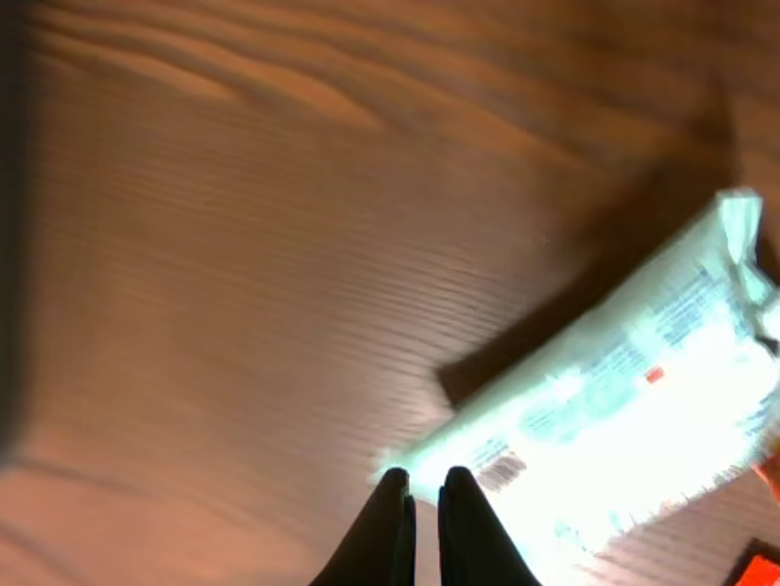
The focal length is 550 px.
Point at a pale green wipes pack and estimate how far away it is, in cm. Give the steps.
Location: (641, 410)
Edges: (562, 331), (693, 497)
Size in the image = sqrt((693 - 562)^2 + (497 - 331)^2) = 211 px
Physical size ≈ 7.4 cm
Distance = focal length * physical size / size in the image = 550 * 7.4 / 211 = 19.3 cm
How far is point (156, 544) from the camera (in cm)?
25.7
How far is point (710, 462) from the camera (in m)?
0.181
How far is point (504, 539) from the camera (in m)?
0.067
